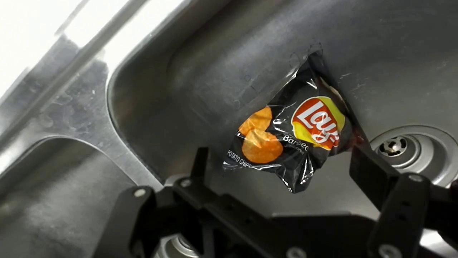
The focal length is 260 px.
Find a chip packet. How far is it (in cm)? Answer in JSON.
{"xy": [291, 127], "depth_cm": 26.8}
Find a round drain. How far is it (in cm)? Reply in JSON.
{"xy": [417, 154], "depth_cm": 34.0}
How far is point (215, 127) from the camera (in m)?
0.326
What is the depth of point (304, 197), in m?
0.366
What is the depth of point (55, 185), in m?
0.431
